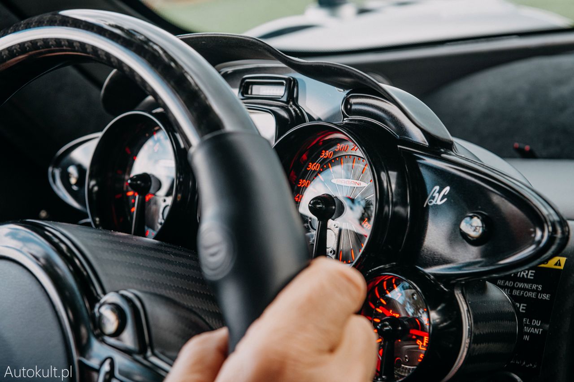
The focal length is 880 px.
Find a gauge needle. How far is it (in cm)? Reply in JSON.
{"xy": [389, 339], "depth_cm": 63.7}
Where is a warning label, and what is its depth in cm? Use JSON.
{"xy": [532, 311], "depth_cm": 68.8}
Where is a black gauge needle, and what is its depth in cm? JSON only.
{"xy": [141, 192], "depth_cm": 76.3}
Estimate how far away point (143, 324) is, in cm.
51.3
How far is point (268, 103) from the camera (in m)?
0.739
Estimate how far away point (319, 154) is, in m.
0.734
